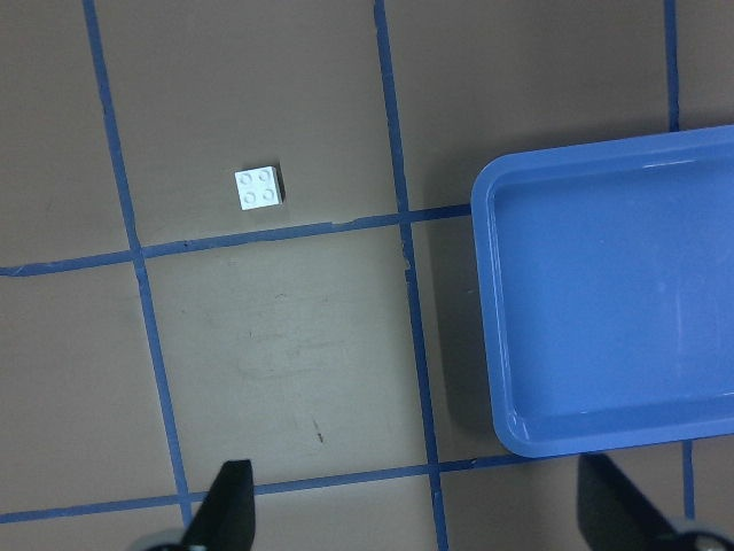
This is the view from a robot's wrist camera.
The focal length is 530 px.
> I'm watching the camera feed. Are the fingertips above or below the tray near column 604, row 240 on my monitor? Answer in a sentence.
In the 2D image, the fingertips are below the tray near column 604, row 240.
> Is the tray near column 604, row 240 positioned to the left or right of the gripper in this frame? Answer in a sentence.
Pretty sure it's right.
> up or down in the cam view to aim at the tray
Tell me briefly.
Up, in the camera frame.
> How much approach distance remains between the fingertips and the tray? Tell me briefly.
320 millimeters in the pointing direction.
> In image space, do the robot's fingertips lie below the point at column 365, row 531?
No.
